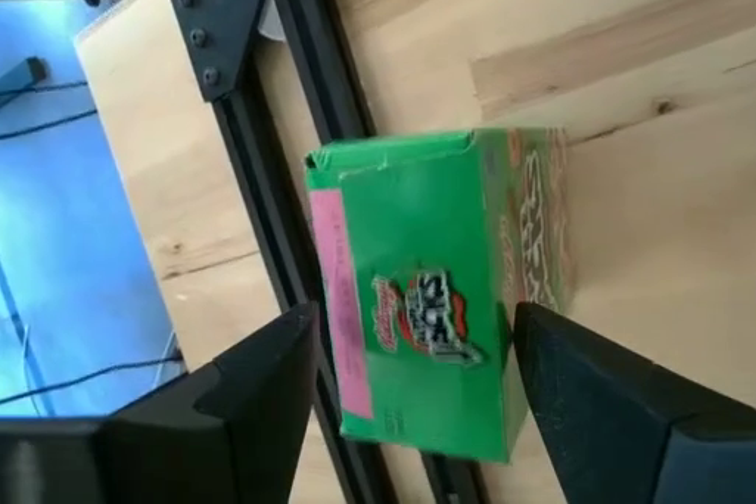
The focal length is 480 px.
Query: How far are the pincers' tips from the green cereal box at (436, 289) in mm?
Result: Roughly 14mm.
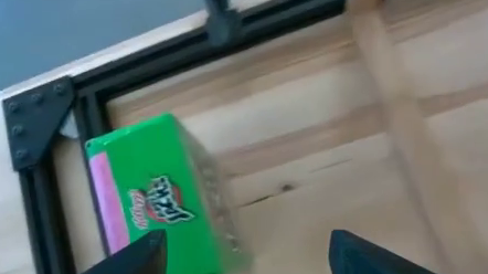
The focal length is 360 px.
Query: How far are the pincers' tips from the black frame rail at (42, 193) in mm?
Result: Roughly 220mm.
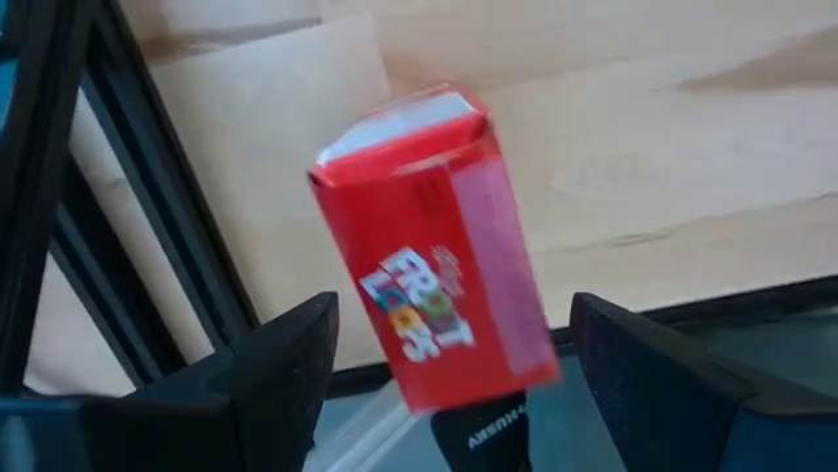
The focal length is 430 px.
Query: How far are the pincers' tips from the red cereal box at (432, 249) in mm?
Result: Roughly 21mm.
